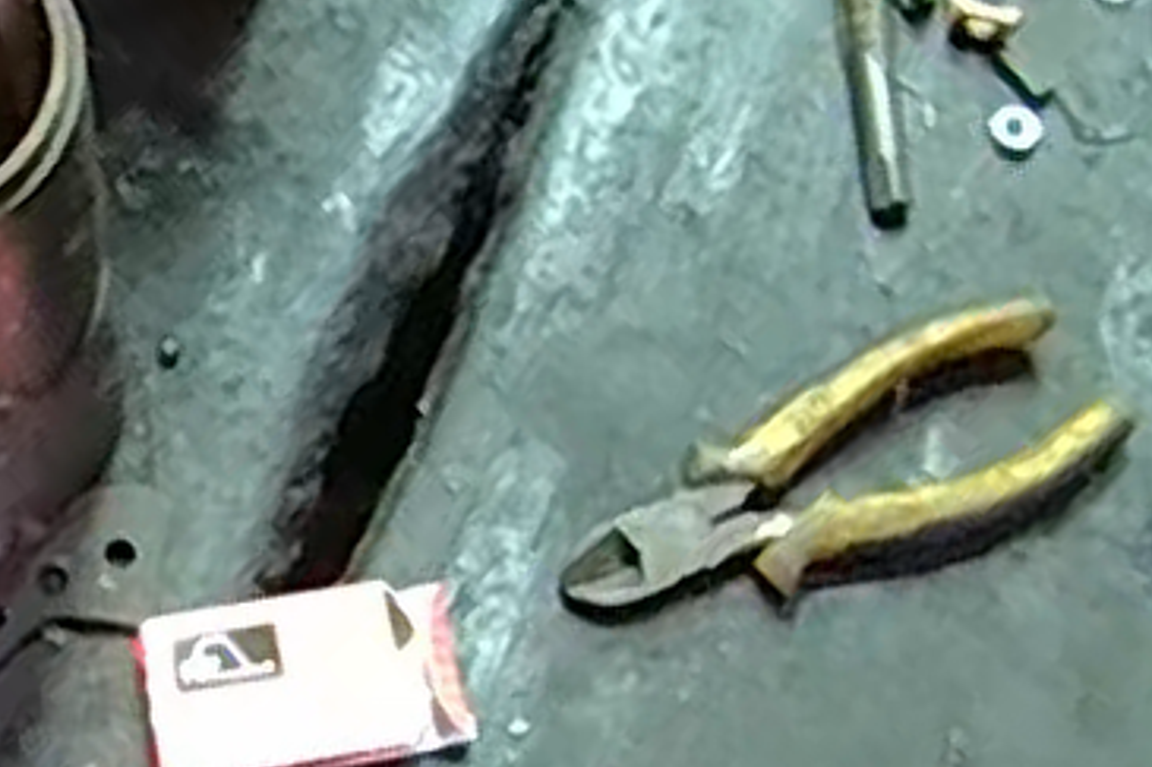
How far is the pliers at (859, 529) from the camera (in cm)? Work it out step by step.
Opposite edges: (564, 605), (1052, 316)
Physical span across the view: about 15.0 cm
Span in the image = sqrt((1052 - 564)^2 + (605 - 316)^2) = 567 px
Focal length: about 1900 px
Distance = focal length * physical span / span in the image = 1900 * 15.0 / 567 = 50.3 cm
